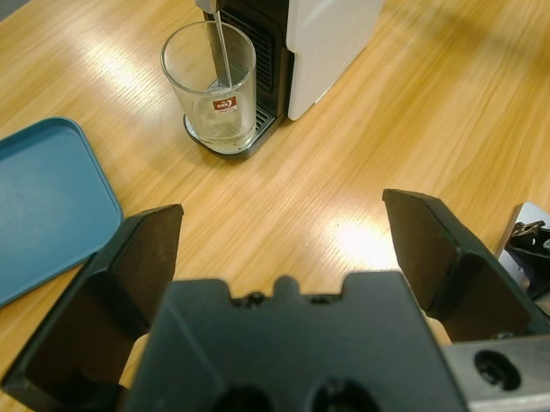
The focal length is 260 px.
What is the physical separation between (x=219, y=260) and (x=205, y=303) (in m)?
0.22

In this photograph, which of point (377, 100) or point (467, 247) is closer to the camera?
point (467, 247)

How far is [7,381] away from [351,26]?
344mm

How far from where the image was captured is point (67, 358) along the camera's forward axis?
0.06 meters

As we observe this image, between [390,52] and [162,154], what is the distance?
1.091 ft

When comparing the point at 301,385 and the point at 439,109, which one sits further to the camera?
the point at 439,109

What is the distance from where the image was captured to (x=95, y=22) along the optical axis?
14.24 inches

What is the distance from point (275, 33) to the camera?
0.21 m

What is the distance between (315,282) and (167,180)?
19.3 centimetres

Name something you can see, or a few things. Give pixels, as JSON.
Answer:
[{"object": "glass", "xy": [213, 84]}]

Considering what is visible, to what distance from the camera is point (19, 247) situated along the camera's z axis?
0.834 ft

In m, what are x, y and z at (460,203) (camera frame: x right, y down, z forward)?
(0.215, -0.003, 0.299)

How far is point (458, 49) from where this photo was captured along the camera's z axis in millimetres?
380

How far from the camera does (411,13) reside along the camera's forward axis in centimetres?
40.0

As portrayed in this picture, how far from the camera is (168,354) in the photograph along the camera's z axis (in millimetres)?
44

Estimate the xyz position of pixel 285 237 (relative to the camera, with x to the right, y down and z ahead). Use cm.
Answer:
(1.1, 3.4, 27.4)

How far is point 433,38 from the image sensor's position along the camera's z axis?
1.263ft

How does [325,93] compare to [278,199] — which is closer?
[278,199]
